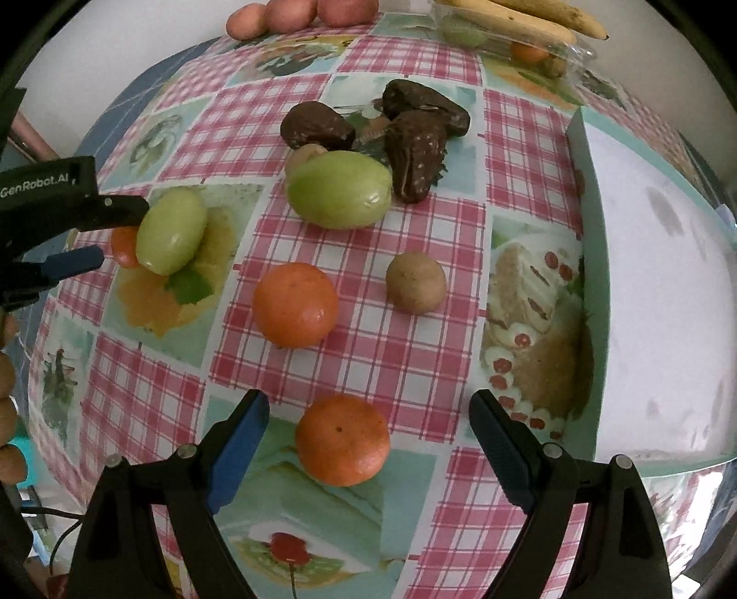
Let's figure out how wide the small brown fruit at <415, 284> is. 24 mm
Compute the depth of the large green fruit at <338, 189> in camera coordinates. 110 mm
How far does the small brown fruit at <415, 284> lie from the point of view of this shot? 107 mm
Q: distance between the small brown fruit at <415, 284> and the orange at <342, 439>? 63 mm
